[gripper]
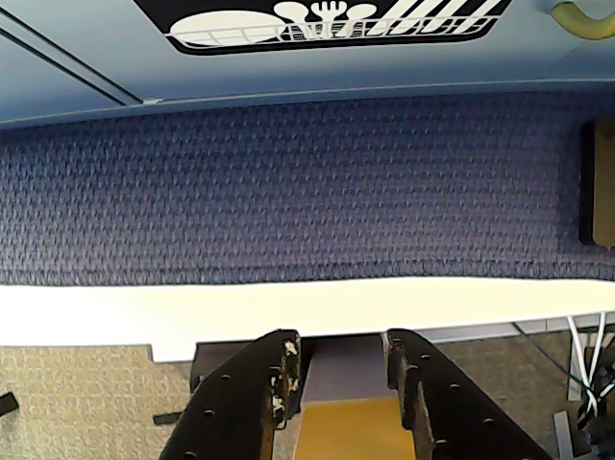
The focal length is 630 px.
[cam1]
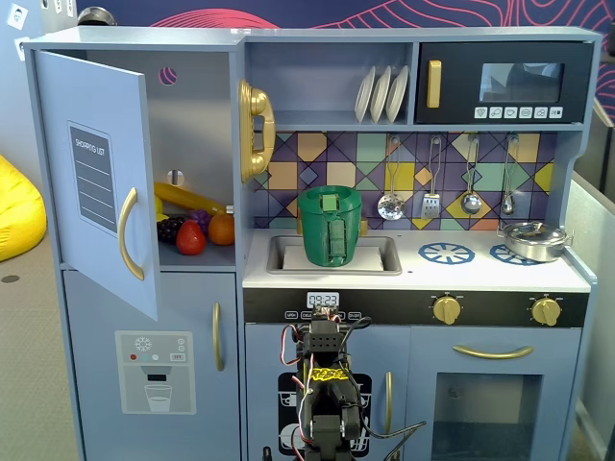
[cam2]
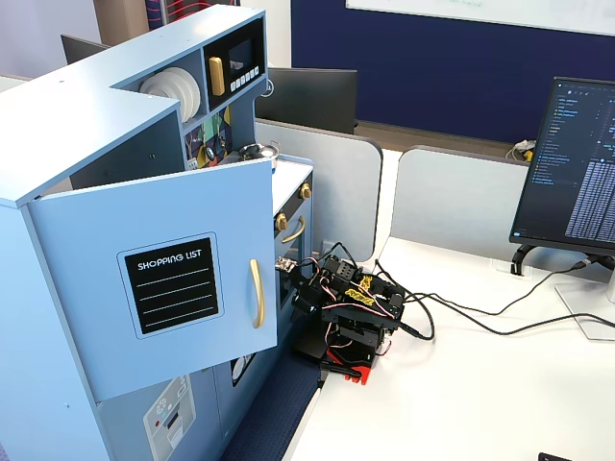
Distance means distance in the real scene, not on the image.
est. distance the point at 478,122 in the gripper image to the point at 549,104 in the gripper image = 5 centimetres.
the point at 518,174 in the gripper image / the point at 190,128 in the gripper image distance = 20 centimetres.
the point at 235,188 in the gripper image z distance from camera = 37 centimetres.
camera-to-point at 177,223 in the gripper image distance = 38 centimetres.
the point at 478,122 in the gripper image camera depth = 37 centimetres.
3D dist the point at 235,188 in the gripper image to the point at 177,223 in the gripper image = 4 centimetres.
